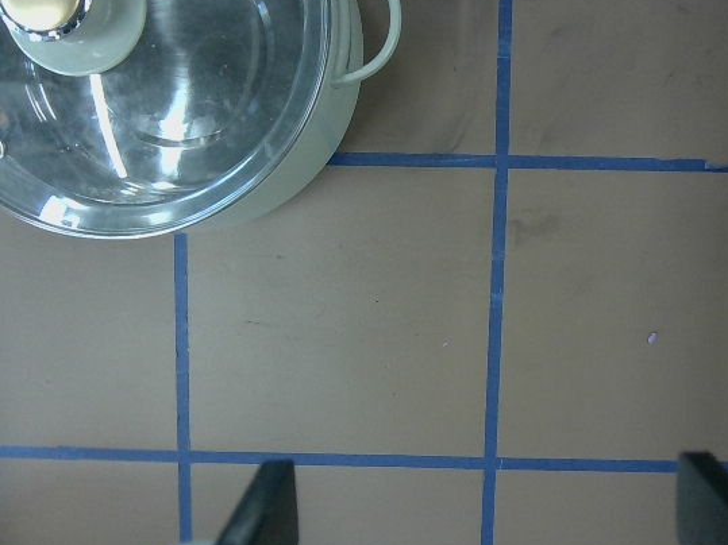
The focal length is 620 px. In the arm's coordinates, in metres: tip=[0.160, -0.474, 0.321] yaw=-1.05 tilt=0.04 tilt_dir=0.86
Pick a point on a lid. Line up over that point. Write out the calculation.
Lid: pixel (142, 147)
Spot straight below the gripper: (458, 290)
Offset right in the image ~ -0.195 m
Offset up in the image ~ 0.106 m
Image right, in the arm's axes = (cos(yaw), sin(yaw)) = (cos(-1.05), sin(-1.05)) = (0.498, -0.867)
Image up, in the arm's axes = (-sin(yaw), cos(yaw)) = (0.867, 0.498)
Move = offset right * image right + offset up * image up = -0.195 * (0.498, -0.867) + 0.106 * (0.867, 0.498) = (-0.005, 0.222) m
Goal = tip + move = (0.160, -0.474) + (-0.005, 0.222) = (0.155, -0.252) m
Distance to move = sqrt((-0.005)**2 + 0.222**2) = 0.222 m
Already lined up (within 0.02 m)? 0.222 >= 0.02, so no
